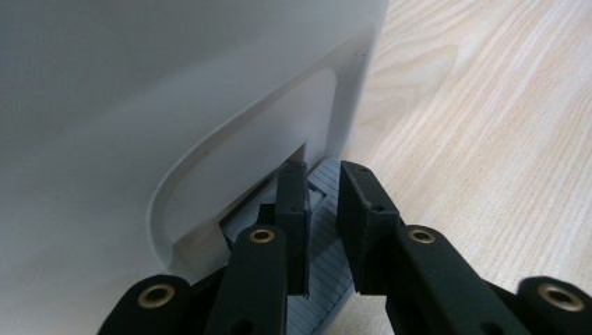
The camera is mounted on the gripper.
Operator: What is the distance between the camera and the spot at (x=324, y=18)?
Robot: 0.068 m
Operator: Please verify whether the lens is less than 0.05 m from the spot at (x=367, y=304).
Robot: No
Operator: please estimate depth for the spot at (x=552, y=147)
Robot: 0.147 m
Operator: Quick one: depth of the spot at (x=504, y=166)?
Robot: 0.140 m
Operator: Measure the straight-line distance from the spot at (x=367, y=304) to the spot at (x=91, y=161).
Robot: 0.091 m
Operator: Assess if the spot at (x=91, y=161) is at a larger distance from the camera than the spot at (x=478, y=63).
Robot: No
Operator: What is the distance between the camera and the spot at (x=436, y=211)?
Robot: 0.126 m
